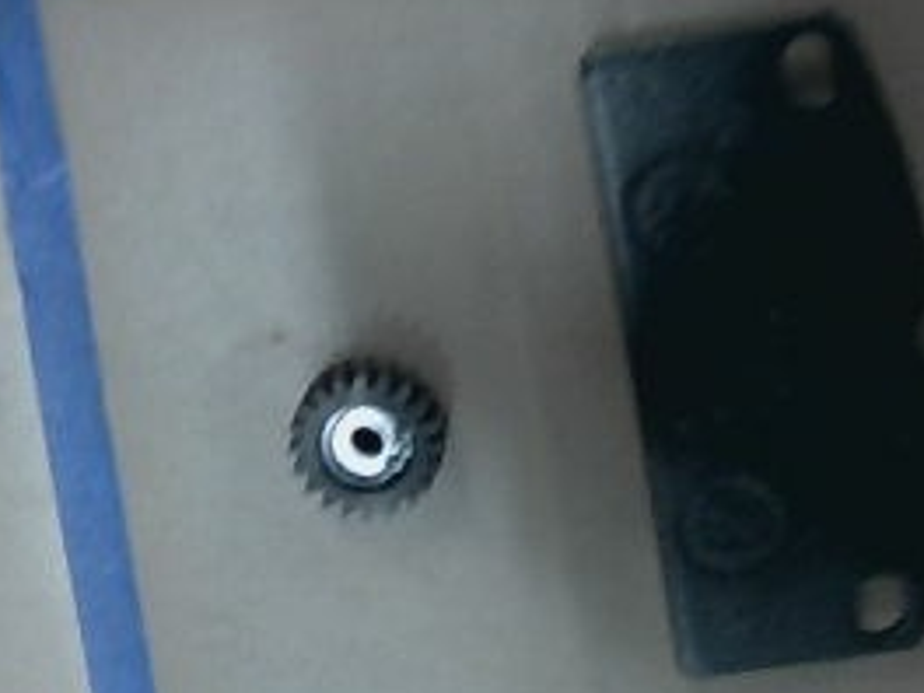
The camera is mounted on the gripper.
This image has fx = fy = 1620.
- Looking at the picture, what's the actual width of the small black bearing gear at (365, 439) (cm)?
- ~2.1 centimeters.
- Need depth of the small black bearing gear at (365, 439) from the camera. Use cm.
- ~22.8 centimeters.
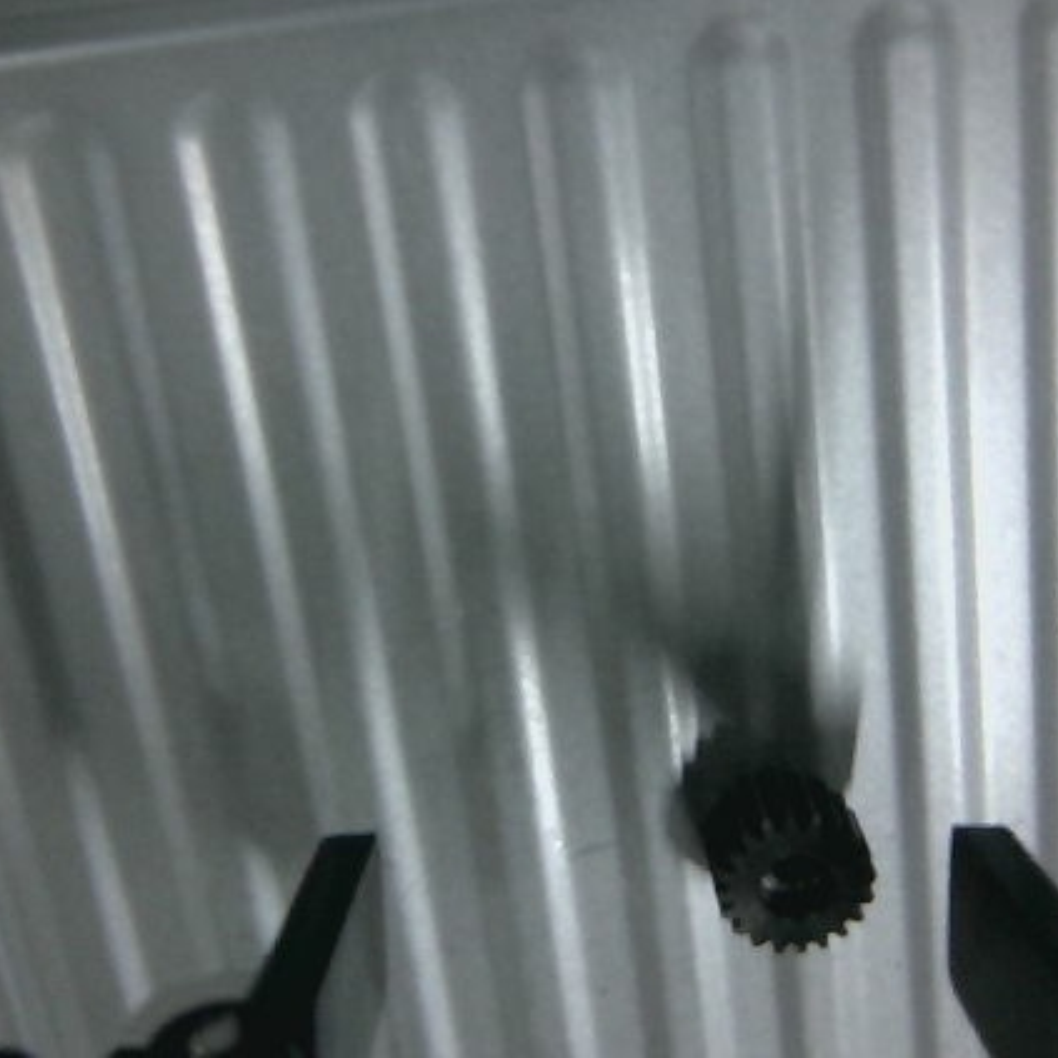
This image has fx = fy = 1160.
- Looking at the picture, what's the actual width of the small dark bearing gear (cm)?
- ~2.0 centimeters.
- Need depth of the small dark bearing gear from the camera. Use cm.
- ~15.0 centimeters.
